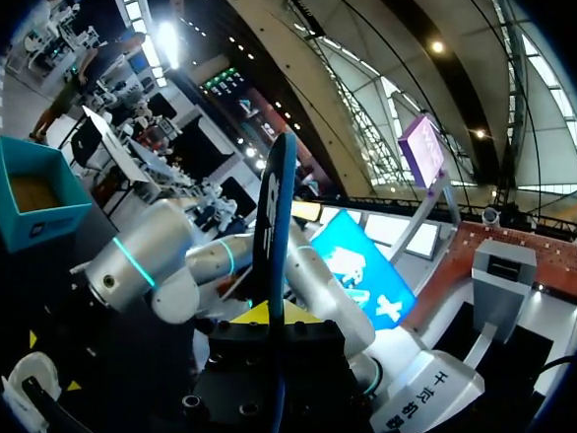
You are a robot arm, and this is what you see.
real distance the spot at 162,376 to the spot at 371,98 ... 6.31 m.
distance camera to the spot at 426,330 ... 1.48 m.
the spot at 162,376 depth from viewpoint ... 0.40 m.
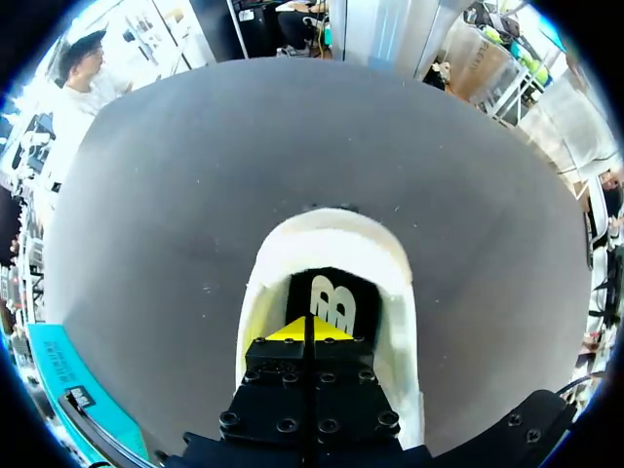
real distance the spot at 447,208 to the black insole at 332,296 ... 0.15 m.
distance camera to the black insole at 332,296 ... 0.12 m.
the spot at 225,238 depth from viewpoint ... 0.18 m.
